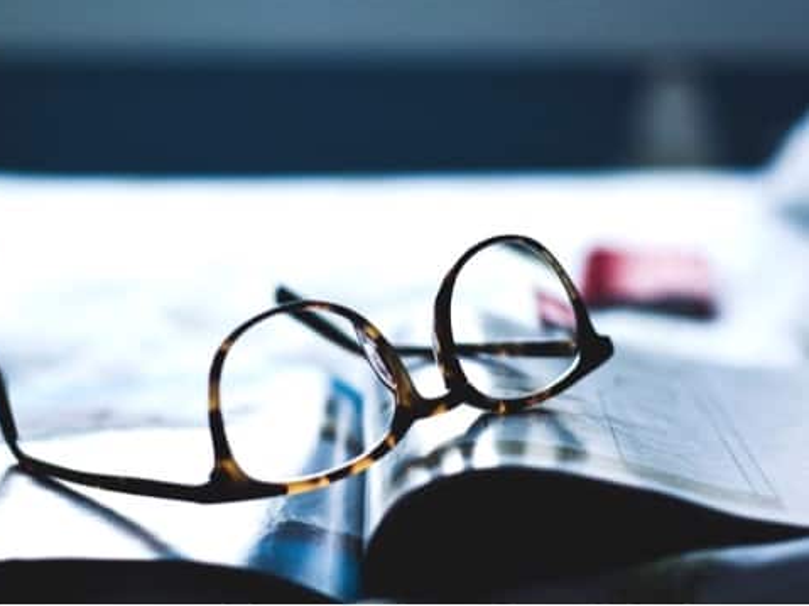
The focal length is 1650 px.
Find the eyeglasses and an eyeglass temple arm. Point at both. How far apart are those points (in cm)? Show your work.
Eyeglasses: pixel (360, 422), depth ≈ 50.6 cm
Eyeglass temple arm: pixel (419, 350), depth ≈ 50.8 cm
Gap in the image plane ≈ 2.9 cm
Depth gap = 50.8 - 50.6 = 0.2 cm
Straight-line distance = √(gap in the image plane² + depth gap²) = √(2.9² + 0.2²) = 2.9 cm
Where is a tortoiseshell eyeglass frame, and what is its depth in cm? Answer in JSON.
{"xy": [380, 367], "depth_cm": 44.8}
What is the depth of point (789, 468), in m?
0.439
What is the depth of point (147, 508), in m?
0.427
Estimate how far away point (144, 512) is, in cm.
42.6
